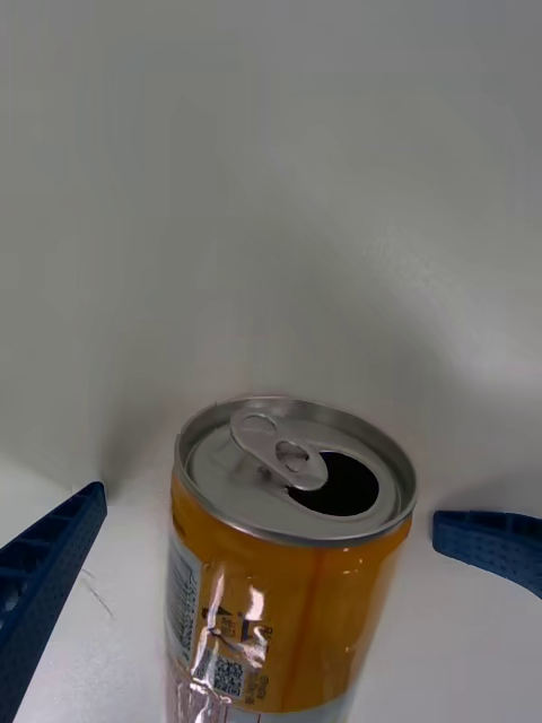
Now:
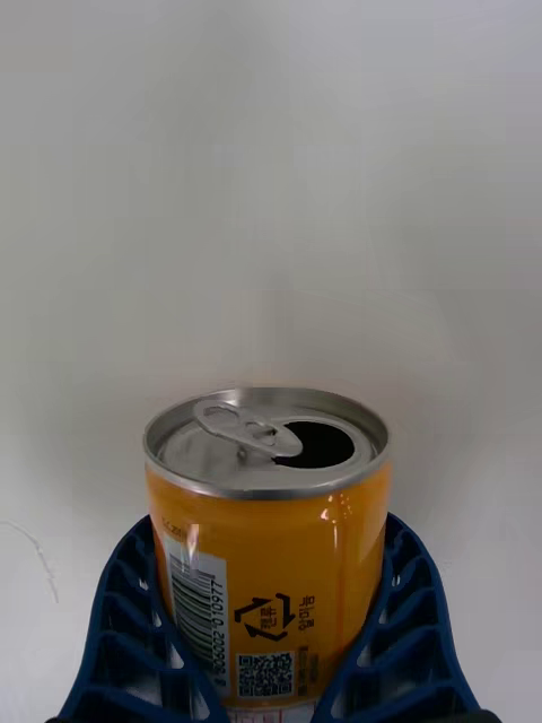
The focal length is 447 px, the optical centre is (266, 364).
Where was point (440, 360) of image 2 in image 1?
[459, 346]
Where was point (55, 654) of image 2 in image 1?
[125, 668]
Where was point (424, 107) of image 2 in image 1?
[394, 39]
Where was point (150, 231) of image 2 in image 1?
[103, 259]
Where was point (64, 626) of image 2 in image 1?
[126, 645]
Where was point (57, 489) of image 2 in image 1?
hidden
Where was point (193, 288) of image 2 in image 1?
[165, 314]
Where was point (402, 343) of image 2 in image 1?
[412, 335]
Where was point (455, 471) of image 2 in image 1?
[492, 459]
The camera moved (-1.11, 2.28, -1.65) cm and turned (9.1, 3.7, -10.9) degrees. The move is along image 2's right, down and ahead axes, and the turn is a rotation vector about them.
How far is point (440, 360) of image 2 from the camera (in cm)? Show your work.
Same point in image 1: (459, 346)
Lens distortion: small
Corrected for the turn = (459, 346) rotated by (-9.1, -3.7, 10.9) degrees = (421, 450)
Parallax in y = 450 − 360 = 90 px
Pixels from centre = 450 − 364 = 86 px
Depth = (focal length × move down − pixels from centre × move ahead) ÷ parallax = (447 × 2.28 − 86 × (-1.65)) ÷ 90 = (1019.16 − (-141.9)) ÷ 90 = 1161.06 ÷ 90 = 12.9 cm
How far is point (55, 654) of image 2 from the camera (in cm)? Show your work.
Same point in image 1: (125, 668)
Lens distortion: small
Corrected for the turn = (125, 668) rotated by (-9.1, -3.7, 10.9) degrees = (-1, 754)
Parallax in y = 754 − 654 = 100 px
Pixels from centre = 754 − 364 = 390 px
Depth = (focal length × move down − pixels from centre × move ahead) ÷ parallax = (447 × 2.28 − 390 × (-1.65)) ÷ 100 = (1019.16 − (-643.5)) ÷ 100 = 1662.66 ÷ 100 = 16.6 cm
